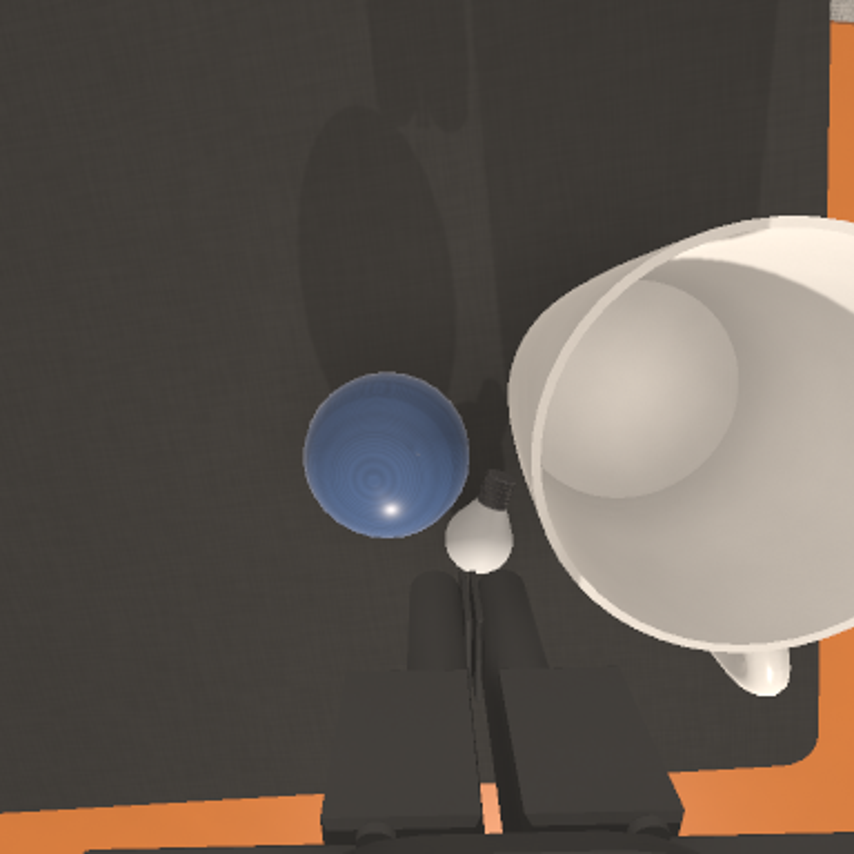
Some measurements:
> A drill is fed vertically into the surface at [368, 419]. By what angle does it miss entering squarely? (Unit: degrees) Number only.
38
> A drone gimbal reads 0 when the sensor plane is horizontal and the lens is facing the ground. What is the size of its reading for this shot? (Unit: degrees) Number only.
13
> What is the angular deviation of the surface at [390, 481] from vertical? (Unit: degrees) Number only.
81
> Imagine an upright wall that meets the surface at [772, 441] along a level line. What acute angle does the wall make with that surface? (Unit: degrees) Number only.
3
